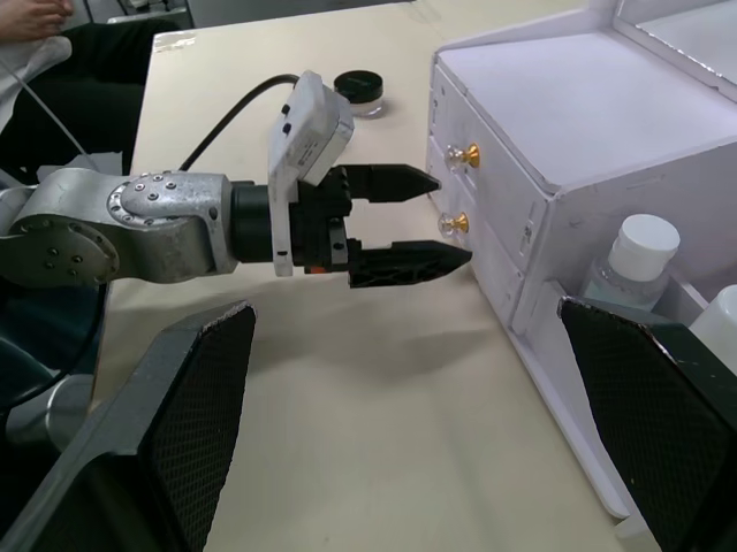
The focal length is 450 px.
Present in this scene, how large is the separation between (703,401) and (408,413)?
0.662 feet

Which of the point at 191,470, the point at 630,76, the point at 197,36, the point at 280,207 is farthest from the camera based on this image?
the point at 197,36

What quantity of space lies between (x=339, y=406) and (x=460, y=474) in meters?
0.074

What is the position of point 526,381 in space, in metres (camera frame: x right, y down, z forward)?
(0.093, 0.062, 0.264)

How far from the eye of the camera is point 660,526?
0.070 metres

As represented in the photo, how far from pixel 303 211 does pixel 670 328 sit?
187mm

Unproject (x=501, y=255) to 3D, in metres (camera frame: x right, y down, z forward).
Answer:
(0.077, -0.011, 0.263)

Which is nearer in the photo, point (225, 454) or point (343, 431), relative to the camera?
point (225, 454)

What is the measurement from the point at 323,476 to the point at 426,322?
0.113 meters

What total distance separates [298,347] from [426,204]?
159mm

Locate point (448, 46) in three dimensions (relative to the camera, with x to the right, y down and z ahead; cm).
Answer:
(5.3, -15.1, 29.5)

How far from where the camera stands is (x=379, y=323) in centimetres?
29.4

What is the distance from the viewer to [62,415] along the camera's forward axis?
39.5 centimetres

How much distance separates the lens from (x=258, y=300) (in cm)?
31.1

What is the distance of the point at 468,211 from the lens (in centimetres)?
30.0

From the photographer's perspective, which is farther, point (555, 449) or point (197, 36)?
point (197, 36)

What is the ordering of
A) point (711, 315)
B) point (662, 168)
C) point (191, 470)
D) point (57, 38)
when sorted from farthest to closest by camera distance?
point (57, 38) > point (662, 168) > point (711, 315) > point (191, 470)

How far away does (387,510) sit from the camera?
0.720 feet

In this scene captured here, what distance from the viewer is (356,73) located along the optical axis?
49.8cm

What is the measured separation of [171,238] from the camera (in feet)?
0.768

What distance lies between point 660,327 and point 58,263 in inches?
10.58

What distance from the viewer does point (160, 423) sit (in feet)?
0.193
